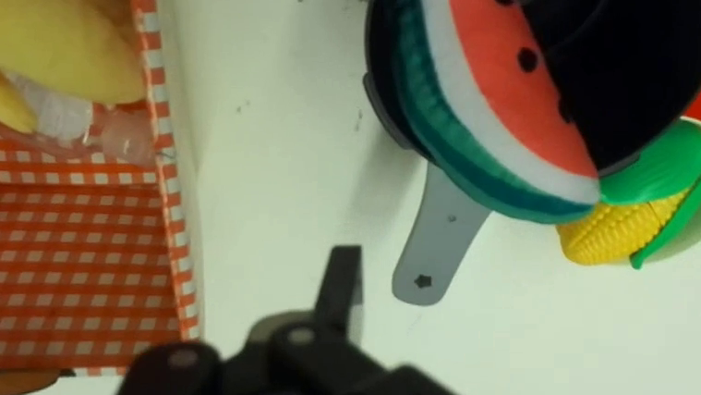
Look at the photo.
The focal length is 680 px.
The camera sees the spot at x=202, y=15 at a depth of 0.29 m.
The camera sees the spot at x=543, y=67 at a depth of 0.21 m.
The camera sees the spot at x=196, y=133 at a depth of 0.32 m.
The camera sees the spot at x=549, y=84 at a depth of 0.21 m.
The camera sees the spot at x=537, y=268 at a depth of 0.37 m.
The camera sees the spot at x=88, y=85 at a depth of 0.25 m.
